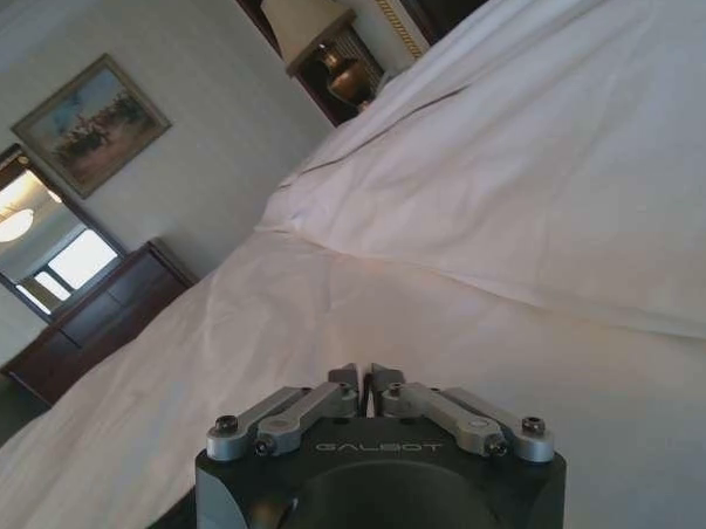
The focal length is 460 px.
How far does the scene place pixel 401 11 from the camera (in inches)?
73.98

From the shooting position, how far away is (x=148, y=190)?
3.154 m

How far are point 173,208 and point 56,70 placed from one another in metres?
1.121

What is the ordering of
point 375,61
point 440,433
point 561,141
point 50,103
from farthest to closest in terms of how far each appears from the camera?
point 50,103 > point 375,61 > point 561,141 > point 440,433

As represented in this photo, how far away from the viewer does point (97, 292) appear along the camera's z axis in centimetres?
271.2

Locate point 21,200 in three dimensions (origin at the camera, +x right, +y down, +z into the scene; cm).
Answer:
(-214.9, -41.5, 290.1)

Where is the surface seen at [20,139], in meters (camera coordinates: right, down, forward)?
(-2.142, -0.805, 2.886)

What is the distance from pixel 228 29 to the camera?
321.6cm

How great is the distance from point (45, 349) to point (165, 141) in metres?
1.551

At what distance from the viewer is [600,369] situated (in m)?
0.188

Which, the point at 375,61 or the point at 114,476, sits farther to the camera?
the point at 375,61

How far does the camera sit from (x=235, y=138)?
129.96 inches

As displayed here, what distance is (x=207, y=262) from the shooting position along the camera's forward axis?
3321 millimetres

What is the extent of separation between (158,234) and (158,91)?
0.981 metres

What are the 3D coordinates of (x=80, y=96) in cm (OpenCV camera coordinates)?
(-179.6, -110.8, 296.7)

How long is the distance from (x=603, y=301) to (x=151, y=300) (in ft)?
9.694

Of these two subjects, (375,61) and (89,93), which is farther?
(89,93)

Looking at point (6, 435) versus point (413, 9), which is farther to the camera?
point (6, 435)

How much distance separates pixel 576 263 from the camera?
195mm

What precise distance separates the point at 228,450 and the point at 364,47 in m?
2.529

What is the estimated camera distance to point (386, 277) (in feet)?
1.390

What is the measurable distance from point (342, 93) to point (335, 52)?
0.617 feet

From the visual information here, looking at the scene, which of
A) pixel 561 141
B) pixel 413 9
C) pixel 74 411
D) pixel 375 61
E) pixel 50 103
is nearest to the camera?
pixel 561 141
